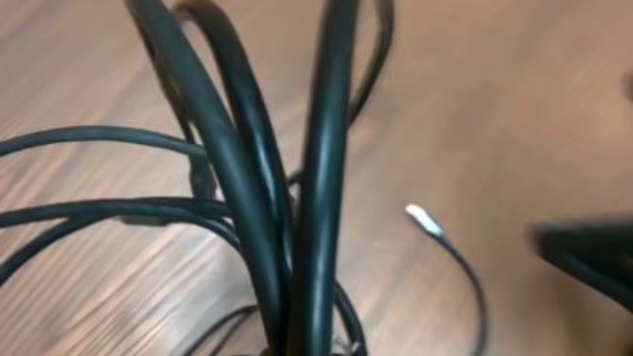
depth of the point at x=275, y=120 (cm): 44.2
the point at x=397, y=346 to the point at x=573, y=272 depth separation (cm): 22.5
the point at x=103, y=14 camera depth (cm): 44.5
